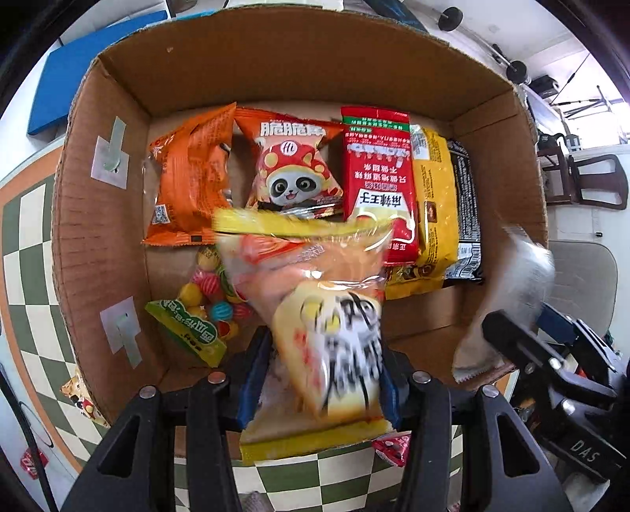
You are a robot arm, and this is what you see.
From the camera's viewpoint, is the spot at (162, 295) closer in than the spot at (373, 227)? (yes/no)
No
Depth-wise, the spot at (337, 243) or the spot at (514, 176): which comes first?
The spot at (337, 243), I think.
Find the depth of the spot at (354, 159).
16.3 centimeters from the camera.
In this picture, how far from the camera is the spot at (285, 168)?
14.4 centimeters.
Could you estimate how far the spot at (216, 187) is from the camera?
About 14.8 centimeters from the camera.
